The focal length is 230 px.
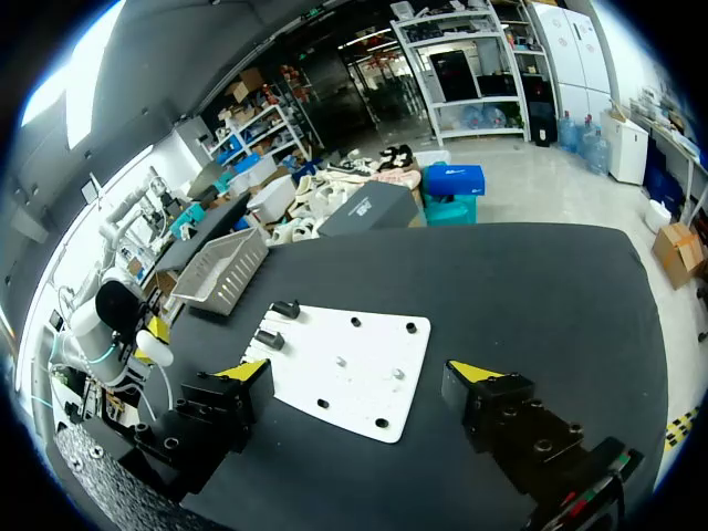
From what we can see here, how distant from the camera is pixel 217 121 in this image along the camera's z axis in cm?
339.8

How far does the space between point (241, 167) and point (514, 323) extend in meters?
3.096

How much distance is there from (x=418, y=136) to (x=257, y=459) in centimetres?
384.8

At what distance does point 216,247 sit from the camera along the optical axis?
0.713 metres

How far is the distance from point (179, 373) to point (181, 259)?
1.069 m

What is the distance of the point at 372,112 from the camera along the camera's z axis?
338.0 centimetres

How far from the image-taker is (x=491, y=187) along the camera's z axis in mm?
1609

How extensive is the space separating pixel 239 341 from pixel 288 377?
0.577ft

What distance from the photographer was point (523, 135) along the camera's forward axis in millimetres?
1886

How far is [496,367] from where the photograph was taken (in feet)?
0.697

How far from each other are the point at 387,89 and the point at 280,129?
74.96 inches

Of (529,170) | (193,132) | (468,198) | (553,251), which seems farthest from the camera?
(193,132)

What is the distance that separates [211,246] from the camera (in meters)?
0.714

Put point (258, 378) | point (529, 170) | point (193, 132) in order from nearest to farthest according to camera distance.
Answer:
point (258, 378), point (529, 170), point (193, 132)

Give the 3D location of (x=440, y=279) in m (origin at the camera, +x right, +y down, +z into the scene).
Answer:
(0.119, 0.002, 0.324)

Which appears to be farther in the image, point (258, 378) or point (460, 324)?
point (460, 324)

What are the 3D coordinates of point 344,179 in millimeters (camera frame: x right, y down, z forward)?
(-73, -499, 1111)

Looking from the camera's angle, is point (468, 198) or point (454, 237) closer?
point (454, 237)

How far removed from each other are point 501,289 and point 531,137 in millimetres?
2985

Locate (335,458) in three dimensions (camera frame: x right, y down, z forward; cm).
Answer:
(-2.7, 21.1, 21.2)

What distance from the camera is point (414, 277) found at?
347mm

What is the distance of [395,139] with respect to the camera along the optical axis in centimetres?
322.2

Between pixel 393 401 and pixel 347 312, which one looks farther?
pixel 347 312
